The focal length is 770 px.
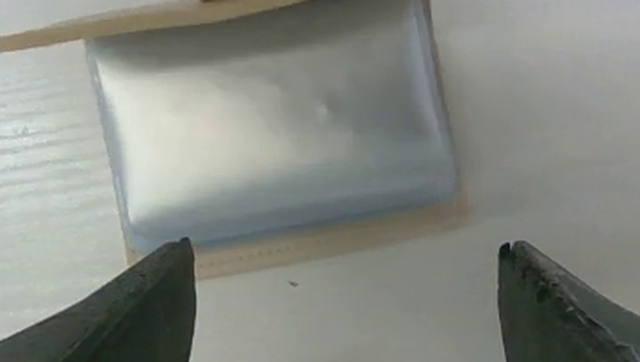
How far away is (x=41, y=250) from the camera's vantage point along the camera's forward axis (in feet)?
0.759

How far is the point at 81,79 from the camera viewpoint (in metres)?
0.242

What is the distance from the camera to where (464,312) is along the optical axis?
0.233m

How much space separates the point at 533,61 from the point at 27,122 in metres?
0.161

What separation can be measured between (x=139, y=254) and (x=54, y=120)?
50mm

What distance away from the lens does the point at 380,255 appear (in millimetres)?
235

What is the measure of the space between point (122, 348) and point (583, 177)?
0.180 m

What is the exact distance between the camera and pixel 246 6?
0.146 metres

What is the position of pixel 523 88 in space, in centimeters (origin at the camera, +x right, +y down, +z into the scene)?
(6.6, -3.0, 24.8)

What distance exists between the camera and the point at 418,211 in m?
0.237

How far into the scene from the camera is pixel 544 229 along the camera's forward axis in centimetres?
23.9

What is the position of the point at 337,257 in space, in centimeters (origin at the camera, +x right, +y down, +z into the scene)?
(0.6, 2.3, 23.4)

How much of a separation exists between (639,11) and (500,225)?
90mm

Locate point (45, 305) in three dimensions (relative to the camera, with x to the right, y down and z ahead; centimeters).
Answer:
(-8.0, 3.6, 22.9)

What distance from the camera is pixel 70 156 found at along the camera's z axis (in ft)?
0.779

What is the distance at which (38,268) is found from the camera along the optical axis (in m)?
0.230
